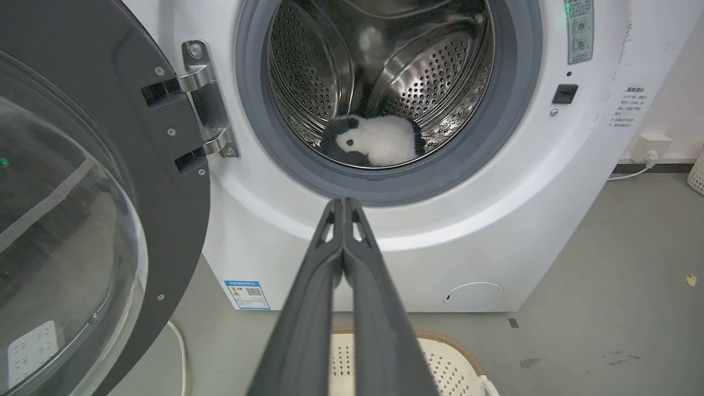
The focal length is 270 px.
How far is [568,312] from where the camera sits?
0.57 metres

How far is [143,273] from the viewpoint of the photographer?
0.21m

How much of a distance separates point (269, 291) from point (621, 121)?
598mm

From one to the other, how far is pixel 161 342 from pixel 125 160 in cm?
51.9

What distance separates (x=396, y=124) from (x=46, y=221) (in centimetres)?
52.0

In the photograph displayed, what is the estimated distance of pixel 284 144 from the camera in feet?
1.17

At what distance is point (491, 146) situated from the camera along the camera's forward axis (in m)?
0.34

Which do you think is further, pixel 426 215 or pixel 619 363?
pixel 619 363

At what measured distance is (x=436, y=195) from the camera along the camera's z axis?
0.40 metres

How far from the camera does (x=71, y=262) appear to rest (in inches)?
9.76

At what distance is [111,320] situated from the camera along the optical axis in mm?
224

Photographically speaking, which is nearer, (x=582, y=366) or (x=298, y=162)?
(x=298, y=162)

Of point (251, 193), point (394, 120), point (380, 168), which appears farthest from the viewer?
point (394, 120)

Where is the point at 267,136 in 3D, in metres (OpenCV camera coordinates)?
(-0.104, -0.070, 0.346)

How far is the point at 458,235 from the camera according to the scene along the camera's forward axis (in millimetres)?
416

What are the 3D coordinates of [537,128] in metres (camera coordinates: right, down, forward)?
(0.232, -0.077, 0.324)

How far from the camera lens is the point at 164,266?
0.989 feet

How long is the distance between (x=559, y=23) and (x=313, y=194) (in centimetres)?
34.8

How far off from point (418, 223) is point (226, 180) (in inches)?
11.57

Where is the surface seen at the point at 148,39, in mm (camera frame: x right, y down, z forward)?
(-175, -133, 229)

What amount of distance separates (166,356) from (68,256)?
0.42 meters

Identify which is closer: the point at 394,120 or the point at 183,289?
the point at 183,289

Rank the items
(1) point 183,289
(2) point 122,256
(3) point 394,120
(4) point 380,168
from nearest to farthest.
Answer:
(2) point 122,256, (1) point 183,289, (4) point 380,168, (3) point 394,120
